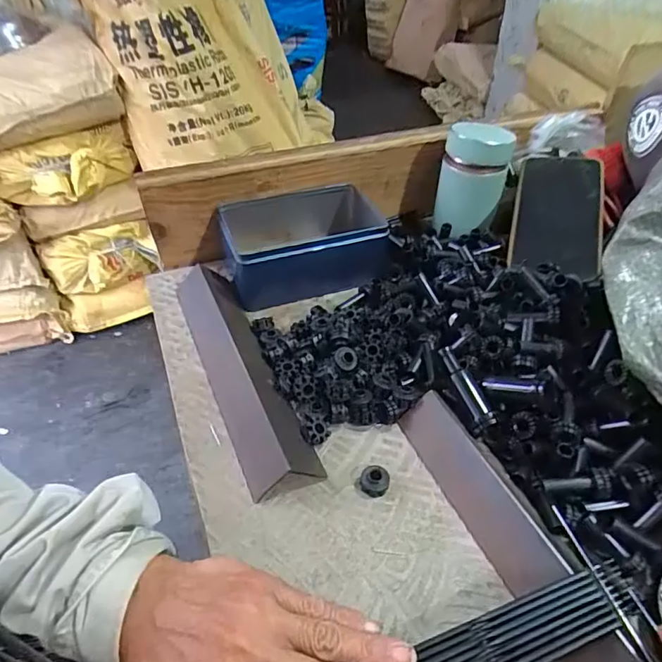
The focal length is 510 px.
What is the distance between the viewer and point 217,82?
135.6 centimetres

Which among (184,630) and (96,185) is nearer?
(184,630)

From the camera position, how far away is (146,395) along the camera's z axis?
58.51 inches

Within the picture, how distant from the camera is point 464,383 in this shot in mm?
360

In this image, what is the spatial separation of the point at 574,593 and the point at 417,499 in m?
0.10

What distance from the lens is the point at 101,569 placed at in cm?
26.9

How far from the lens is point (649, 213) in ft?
1.16

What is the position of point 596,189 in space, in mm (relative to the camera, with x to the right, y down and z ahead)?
(250, -133, 485)

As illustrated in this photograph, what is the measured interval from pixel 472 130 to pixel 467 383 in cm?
27.3

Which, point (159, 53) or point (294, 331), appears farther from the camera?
point (159, 53)

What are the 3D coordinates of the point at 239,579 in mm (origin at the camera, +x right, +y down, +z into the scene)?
(-48, 132, 273)

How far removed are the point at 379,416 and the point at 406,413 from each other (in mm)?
20

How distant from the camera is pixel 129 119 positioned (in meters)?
1.49

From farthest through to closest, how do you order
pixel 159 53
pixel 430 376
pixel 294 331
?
pixel 159 53 → pixel 294 331 → pixel 430 376

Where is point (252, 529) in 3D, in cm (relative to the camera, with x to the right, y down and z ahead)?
(-4.9, 12.3, 31.8)

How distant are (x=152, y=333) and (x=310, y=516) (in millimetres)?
1534

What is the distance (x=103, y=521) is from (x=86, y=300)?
157.6 centimetres

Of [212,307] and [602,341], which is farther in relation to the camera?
[212,307]

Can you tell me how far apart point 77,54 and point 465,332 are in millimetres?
1525

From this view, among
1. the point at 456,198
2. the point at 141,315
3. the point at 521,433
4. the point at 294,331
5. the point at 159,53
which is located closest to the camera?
the point at 521,433

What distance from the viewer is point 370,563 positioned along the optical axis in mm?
302

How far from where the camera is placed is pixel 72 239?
1547 mm

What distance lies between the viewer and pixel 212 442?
36.7cm
